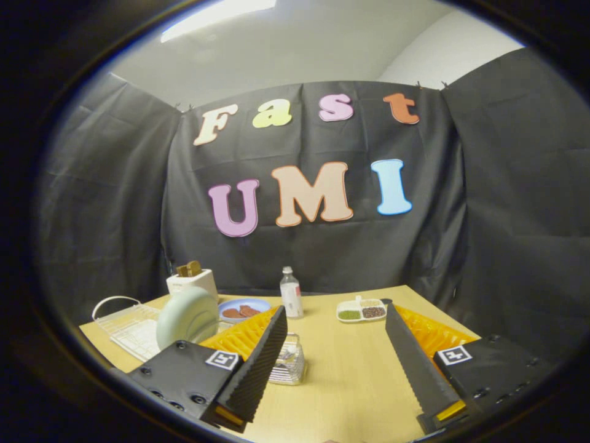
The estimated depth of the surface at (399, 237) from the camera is 83.4 centimeters.
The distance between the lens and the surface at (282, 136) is 100.1 centimeters.
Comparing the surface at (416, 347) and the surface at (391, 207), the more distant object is the surface at (391, 207).
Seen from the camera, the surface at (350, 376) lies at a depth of 26.7 centimeters.
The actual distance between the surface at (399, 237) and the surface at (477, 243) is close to 40.7 centimeters.
